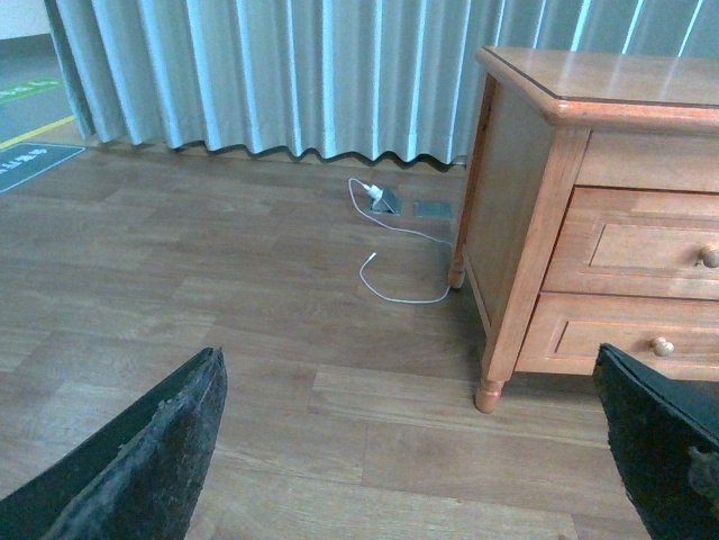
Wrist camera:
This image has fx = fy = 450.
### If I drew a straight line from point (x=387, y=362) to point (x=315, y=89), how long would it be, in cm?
My estimate is 108 centimetres.

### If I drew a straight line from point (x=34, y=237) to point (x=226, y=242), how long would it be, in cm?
My estimate is 51 centimetres.

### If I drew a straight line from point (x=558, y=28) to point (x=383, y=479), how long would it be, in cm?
My estimate is 131 centimetres.

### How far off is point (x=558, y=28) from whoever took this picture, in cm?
I'd say 128 centimetres.

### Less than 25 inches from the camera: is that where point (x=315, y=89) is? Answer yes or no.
no

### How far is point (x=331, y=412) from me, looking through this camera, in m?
Its depth is about 0.75 metres.

